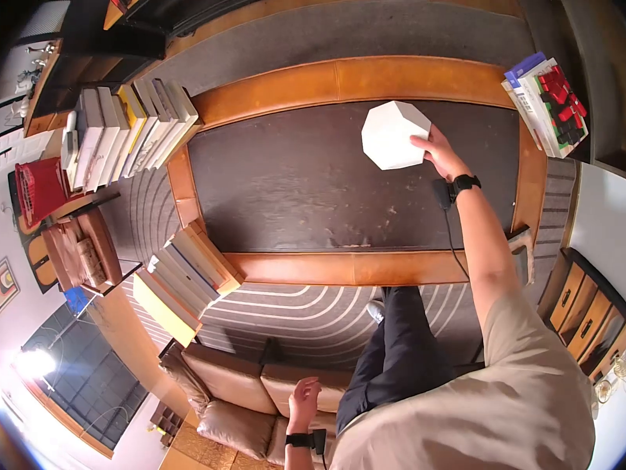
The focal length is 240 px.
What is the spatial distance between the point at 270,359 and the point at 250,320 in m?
0.361

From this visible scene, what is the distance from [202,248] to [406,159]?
0.756 m

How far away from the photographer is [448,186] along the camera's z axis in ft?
1.464

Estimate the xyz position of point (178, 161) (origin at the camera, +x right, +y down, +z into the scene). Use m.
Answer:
(-0.504, -0.270, 0.765)

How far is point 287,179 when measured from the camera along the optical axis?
73.8 cm

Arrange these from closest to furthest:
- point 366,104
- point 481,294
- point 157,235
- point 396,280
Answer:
point 481,294 → point 366,104 → point 396,280 → point 157,235

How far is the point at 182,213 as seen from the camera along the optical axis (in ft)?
2.843

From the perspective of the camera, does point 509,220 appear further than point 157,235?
No

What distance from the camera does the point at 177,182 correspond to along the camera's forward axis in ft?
2.670

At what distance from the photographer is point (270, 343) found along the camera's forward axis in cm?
171.1

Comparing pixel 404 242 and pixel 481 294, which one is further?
pixel 404 242

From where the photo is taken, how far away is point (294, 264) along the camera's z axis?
84.9cm

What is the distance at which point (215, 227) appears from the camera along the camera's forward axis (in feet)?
2.838

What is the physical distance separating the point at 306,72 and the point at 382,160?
13.25 inches

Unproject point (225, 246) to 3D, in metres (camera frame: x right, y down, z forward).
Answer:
(-0.336, 0.045, 0.885)

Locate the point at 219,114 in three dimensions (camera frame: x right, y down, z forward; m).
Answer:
(-0.302, -0.382, 0.660)

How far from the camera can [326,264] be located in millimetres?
810

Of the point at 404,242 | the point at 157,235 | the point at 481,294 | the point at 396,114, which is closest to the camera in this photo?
the point at 481,294

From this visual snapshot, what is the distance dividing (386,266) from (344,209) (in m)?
0.236

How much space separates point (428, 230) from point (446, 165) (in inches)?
11.15

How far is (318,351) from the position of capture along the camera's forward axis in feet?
5.312

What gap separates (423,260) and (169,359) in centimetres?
177.1
